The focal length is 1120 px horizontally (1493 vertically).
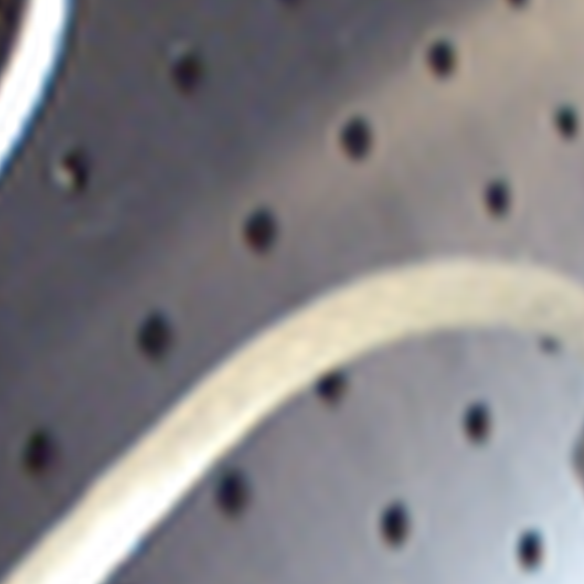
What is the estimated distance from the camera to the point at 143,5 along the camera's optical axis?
187 mm

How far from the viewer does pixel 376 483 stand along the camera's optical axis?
0.678 feet

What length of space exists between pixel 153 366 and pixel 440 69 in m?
0.079

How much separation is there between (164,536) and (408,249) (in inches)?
2.50

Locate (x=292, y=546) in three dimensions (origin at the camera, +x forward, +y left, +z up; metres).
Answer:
(0.197, 0.000, -0.034)

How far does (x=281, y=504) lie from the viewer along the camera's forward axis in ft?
0.644

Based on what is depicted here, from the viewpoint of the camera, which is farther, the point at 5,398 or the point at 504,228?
the point at 504,228

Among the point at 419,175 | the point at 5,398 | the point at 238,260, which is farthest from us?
the point at 419,175

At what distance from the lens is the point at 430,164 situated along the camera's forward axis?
216 millimetres

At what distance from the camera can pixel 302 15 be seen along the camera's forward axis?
0.666 ft

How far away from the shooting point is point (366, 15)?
0.210 meters

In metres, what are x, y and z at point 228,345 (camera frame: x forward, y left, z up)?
(0.192, 0.011, -0.007)

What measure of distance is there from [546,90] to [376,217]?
0.050 metres

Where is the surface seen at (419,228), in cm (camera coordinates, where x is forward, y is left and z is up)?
(21.4, -2.4, 0.9)

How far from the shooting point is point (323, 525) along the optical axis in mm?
201

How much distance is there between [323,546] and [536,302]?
0.083m

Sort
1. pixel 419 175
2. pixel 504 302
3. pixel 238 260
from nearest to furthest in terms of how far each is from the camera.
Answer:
pixel 504 302
pixel 238 260
pixel 419 175

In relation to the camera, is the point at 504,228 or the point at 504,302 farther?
the point at 504,228

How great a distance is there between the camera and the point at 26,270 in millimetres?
175

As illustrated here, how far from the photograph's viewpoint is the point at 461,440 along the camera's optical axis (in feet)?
0.712

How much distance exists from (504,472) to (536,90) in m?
0.061

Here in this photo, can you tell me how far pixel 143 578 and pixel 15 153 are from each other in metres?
0.056
